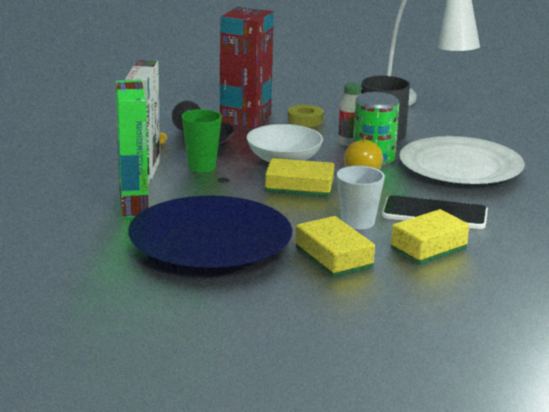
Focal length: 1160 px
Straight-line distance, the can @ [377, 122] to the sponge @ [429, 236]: 1.1 feet.
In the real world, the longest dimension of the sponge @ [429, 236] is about 0.4 feet.
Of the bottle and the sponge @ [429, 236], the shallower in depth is the sponge.
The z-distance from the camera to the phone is 6.0 feet.
